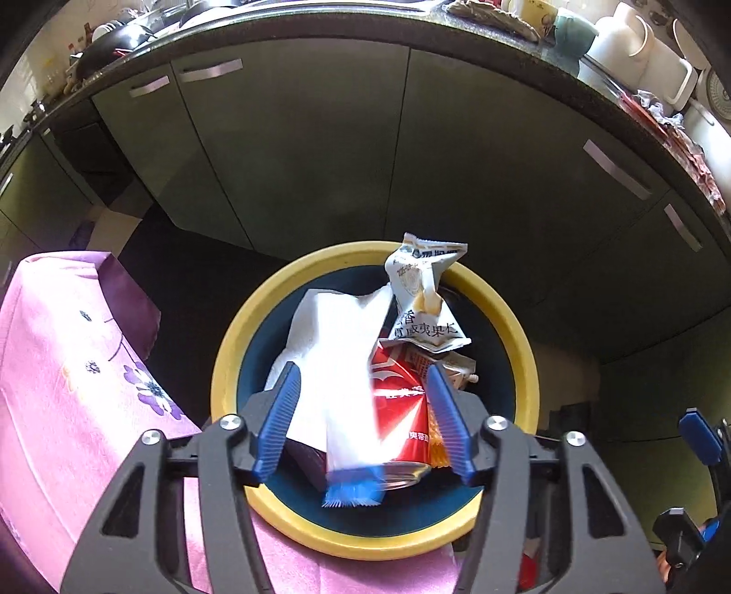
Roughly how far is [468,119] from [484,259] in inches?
12.03

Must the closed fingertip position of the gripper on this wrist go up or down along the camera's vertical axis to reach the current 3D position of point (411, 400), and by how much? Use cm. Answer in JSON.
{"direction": "down", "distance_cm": 2.8}

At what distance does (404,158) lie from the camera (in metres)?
0.38

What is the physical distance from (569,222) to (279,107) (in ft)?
1.60

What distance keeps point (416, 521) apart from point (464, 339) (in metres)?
0.14

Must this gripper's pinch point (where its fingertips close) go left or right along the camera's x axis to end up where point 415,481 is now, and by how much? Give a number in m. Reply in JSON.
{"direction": "right", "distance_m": 0.033}

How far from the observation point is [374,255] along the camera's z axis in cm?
21.3

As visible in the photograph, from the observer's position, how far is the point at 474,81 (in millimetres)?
229

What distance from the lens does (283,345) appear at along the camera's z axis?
22.9 centimetres

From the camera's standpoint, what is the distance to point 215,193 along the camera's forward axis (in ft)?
2.02

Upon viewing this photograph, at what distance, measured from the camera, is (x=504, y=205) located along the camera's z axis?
1.265 ft

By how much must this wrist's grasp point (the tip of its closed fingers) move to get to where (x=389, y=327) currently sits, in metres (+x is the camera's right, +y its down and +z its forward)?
(0.018, -0.016, 0.062)

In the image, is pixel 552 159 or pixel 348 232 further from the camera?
pixel 348 232

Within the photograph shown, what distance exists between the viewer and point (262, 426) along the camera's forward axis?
7.8 centimetres

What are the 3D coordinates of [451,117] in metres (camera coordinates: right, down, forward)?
(0.110, -0.230, 0.288)

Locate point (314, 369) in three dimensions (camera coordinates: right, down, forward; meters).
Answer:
(-0.032, 0.045, 0.176)

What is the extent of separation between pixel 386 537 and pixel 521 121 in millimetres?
428

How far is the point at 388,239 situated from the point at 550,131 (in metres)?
0.39

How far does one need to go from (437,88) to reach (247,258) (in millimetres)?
786

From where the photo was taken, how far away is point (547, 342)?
749 millimetres

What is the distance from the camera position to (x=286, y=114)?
35.3 cm

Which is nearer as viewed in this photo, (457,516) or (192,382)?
(457,516)

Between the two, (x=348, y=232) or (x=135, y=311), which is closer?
(x=135, y=311)

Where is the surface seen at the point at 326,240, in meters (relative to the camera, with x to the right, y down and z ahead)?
(-0.090, -0.145, 0.665)

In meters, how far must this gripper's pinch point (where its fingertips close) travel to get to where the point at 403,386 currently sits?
0.05

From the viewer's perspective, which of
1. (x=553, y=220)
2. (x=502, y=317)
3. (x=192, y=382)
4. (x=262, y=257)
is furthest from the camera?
(x=262, y=257)

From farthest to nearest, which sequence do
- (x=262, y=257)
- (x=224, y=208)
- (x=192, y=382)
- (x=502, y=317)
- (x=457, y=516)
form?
(x=262, y=257)
(x=192, y=382)
(x=224, y=208)
(x=502, y=317)
(x=457, y=516)
